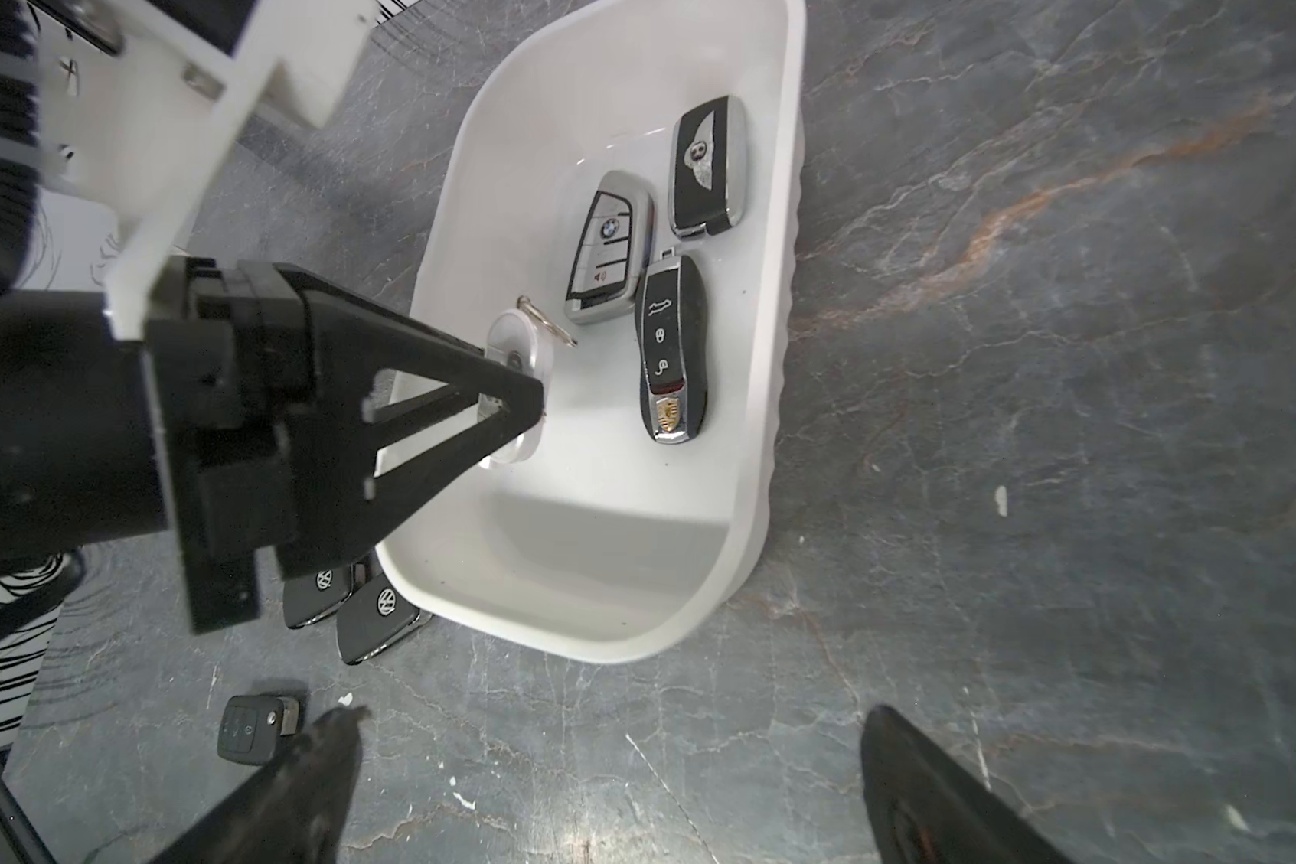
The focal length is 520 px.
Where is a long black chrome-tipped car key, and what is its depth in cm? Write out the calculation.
Location: (670, 301)
Opposite edges: (671, 249), (671, 443)
Size in pixels = 443 - 249 = 194 px
True size ≈ 8.3 cm
Depth = focal length · true size / size in pixels = 520 · 8.3 / 194 = 22.2 cm
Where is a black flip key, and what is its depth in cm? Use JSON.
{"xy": [379, 616], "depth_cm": 26.8}
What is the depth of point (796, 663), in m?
0.182
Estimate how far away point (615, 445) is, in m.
0.237
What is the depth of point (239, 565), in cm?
11.2
